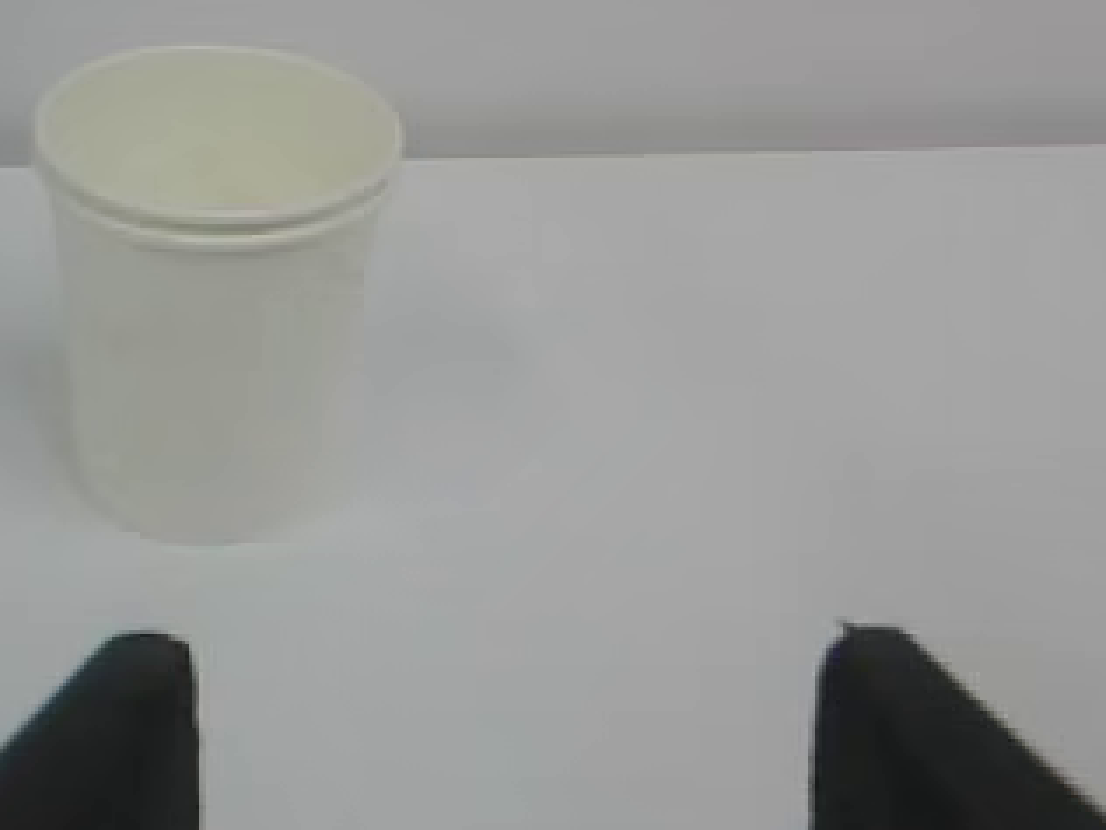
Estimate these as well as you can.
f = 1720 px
(1) Does the cup measure less than 80 millimetres from side to side? True or false?
Solution: true
(2) Length of the cup? Reply in plain English.
Solution: The longest side of the cup is approximately 104 millimetres.
